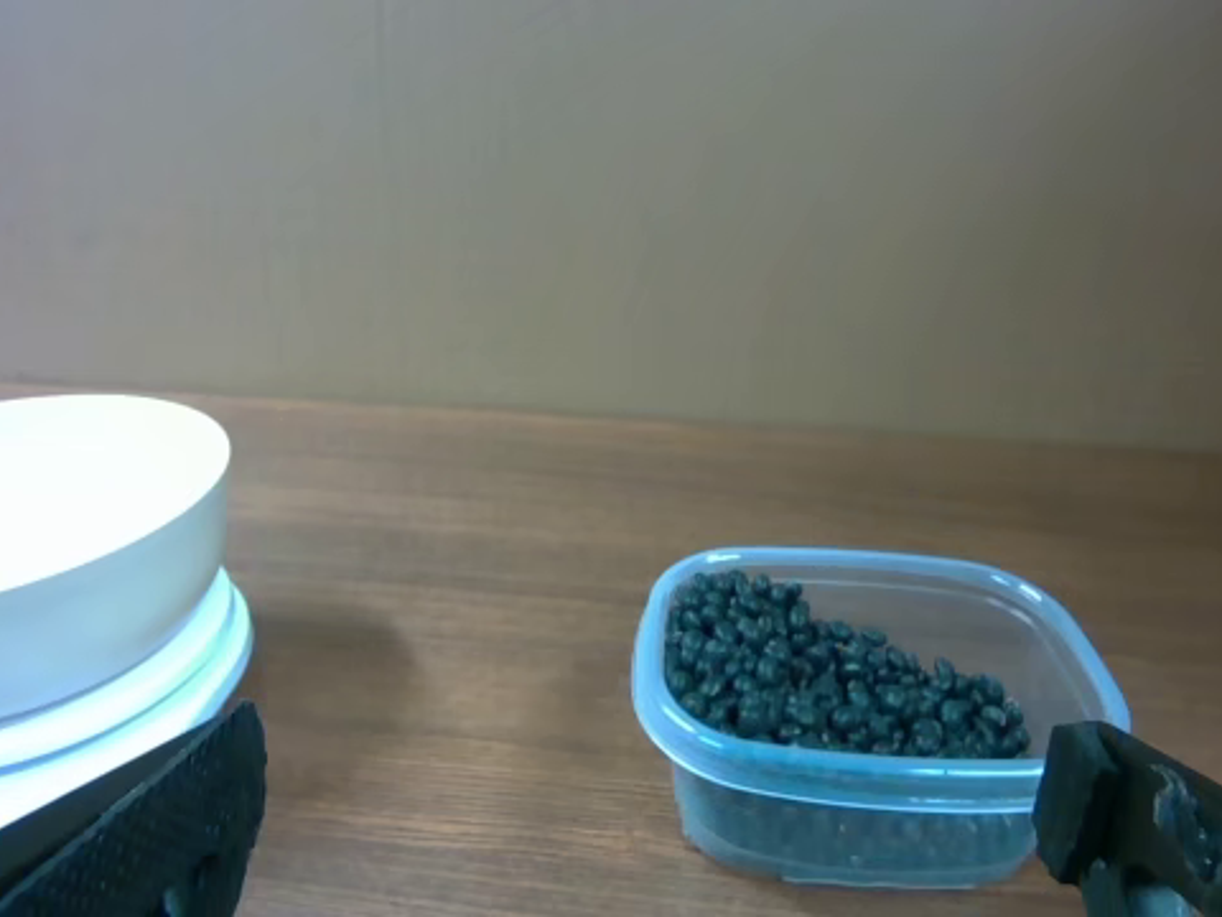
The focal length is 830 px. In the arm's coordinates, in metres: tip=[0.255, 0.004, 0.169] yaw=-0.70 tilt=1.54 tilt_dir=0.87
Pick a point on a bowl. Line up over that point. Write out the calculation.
Bowl: at (44, 500)
Going straight down, the gripper lands: below the image
Gap right in the image ≈ -0.279 m
Gap up in the image ≈ 0.253 m
Image right, in the arm's axes = (cos(yaw), sin(yaw)) = (cos(-0.70), sin(-0.70)) = (0.765, -0.644)
Image up, in the arm's axes = (-sin(yaw), cos(yaw)) = (0.644, 0.765)
Move = gap right × image right + gap up × image up = -0.279 × (0.765, -0.644) + 0.253 × (0.644, 0.765) = (-0.051, 0.373) m
New position = tip + move = (0.255, 0.004) + (-0.051, 0.373) = (0.204, 0.377) m
Distance to move = √((-0.051)² + 0.373²) = 0.376 m
Lined up already (within 0.02 m)? 0.376 ≥ 0.02, so no
